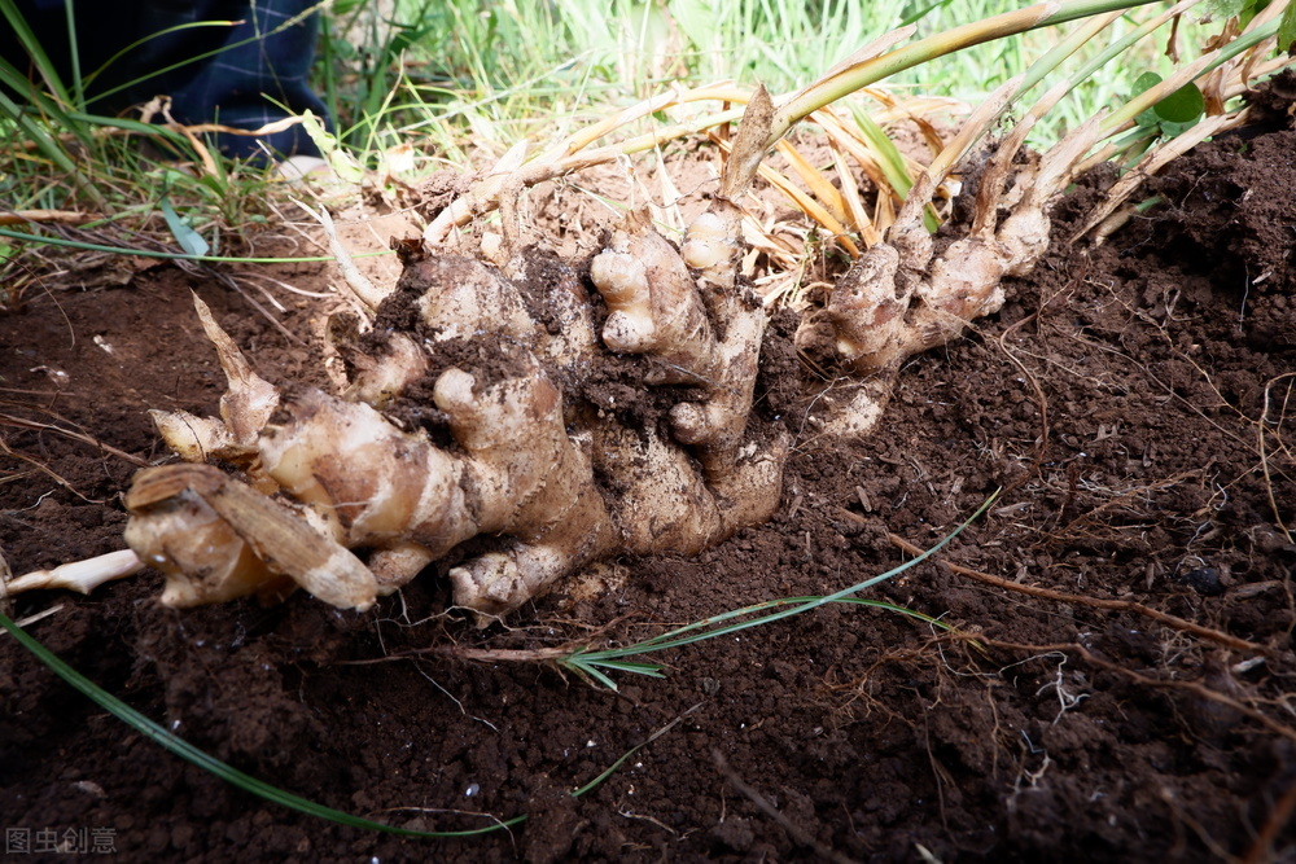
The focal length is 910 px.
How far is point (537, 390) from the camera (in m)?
0.230
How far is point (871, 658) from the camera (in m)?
0.237
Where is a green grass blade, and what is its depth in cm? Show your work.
Position in the image: (726, 628)
Endpoints: (563, 663), (994, 496)
Size in the image = sqrt((994 - 563)^2 + (663 - 496)^2) = 462 px
Physical size ≈ 11.8 cm
Distance from the camera = focal length * physical size / size in the image = 910 * 11.8 / 462 = 23.2 cm
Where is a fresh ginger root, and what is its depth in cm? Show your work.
Position in the image: (544, 408)
Endpoints: (109, 564), (1089, 144)
Size in the image = sqrt((1089 - 109)^2 + (564 - 144)^2) = 1066 px
Physical size ≈ 28.3 cm
Distance from the camera = focal length * physical size / size in the image = 910 * 28.3 / 1066 = 24.2 cm
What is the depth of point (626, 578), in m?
0.278
